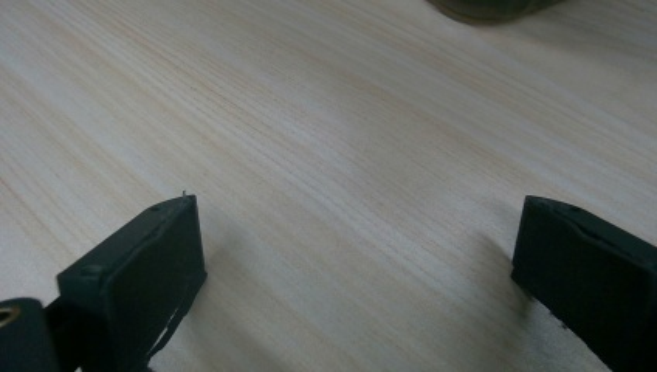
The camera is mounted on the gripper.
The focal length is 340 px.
Work out how far point <279, 272> is from the camera's viewpoint. Measure in mm. Roughly is fine. Answer in a sentence. -> Measured from the camera, point <279, 272> is 98 mm away.
Work out how far point <656, 267> is from the camera's viewpoint. Measure in mm. Roughly is fine. Answer in a sentence. -> Measured from the camera, point <656, 267> is 55 mm away.
Work out how far point <323, 262> is from the camera's viewpoint. Measure in mm. Roughly is fine. Answer in a sentence. -> Measured from the camera, point <323, 262> is 99 mm away.
Work out how far point <563, 306> is from the camera's viewpoint. Measure in mm. Roughly is fine. Answer in a sentence. -> Measured from the camera, point <563, 306> is 71 mm away.
Work out how far point <306, 298> is from the camera's viewpoint. Measure in mm. Roughly is fine. Answer in a sentence. -> Measured from the camera, point <306, 298> is 94 mm away.
